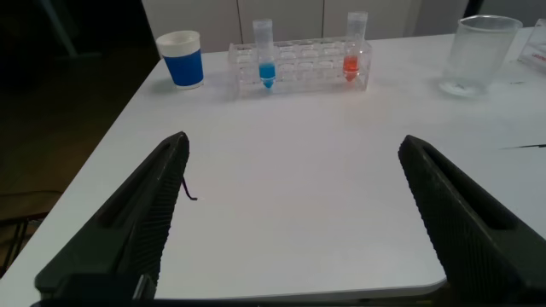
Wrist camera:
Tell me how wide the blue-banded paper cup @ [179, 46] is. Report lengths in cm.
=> Approximately 6.2 cm
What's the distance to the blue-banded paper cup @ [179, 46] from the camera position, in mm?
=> Approximately 475 mm
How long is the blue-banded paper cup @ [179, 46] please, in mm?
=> Approximately 106 mm
